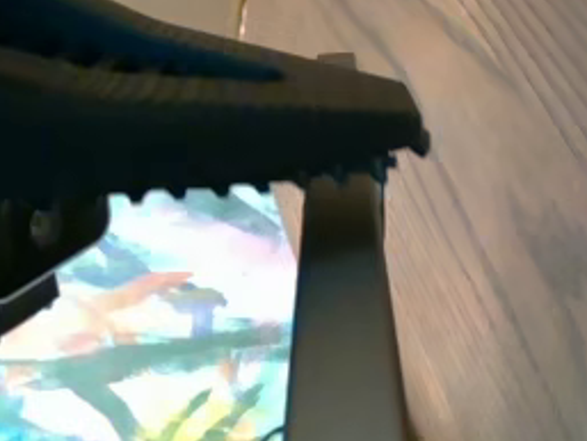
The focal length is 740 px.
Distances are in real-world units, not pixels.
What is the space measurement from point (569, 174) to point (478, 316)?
88 mm

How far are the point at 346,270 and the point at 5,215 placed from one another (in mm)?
90

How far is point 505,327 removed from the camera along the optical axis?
309mm

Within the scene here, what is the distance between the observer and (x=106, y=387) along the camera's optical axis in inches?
42.64

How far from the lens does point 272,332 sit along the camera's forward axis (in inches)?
42.54

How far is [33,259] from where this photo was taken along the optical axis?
16.4cm

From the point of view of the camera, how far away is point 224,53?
0.09 meters

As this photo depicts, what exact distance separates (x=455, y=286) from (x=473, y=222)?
35 mm

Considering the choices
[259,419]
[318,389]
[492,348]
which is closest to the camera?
[318,389]

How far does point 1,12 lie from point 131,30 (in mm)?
17

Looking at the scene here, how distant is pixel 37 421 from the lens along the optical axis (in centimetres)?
110.3

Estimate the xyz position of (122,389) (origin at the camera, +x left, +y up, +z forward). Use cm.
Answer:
(25.0, -24.9, 109.5)

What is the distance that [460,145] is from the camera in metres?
0.34

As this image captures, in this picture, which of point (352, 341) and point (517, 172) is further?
point (517, 172)

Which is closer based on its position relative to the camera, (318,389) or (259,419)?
(318,389)

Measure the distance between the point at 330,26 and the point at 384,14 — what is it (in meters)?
0.09

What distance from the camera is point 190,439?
1.22m

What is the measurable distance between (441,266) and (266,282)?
0.66m

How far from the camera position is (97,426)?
3.747 ft

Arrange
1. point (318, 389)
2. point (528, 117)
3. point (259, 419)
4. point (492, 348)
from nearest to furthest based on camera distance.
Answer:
point (318, 389) < point (528, 117) < point (492, 348) < point (259, 419)

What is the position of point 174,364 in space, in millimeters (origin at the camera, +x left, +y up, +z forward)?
(171, -209, 1080)

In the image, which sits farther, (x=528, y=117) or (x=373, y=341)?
(x=528, y=117)

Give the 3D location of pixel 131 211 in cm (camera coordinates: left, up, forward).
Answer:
(18.7, 1.0, 87.4)
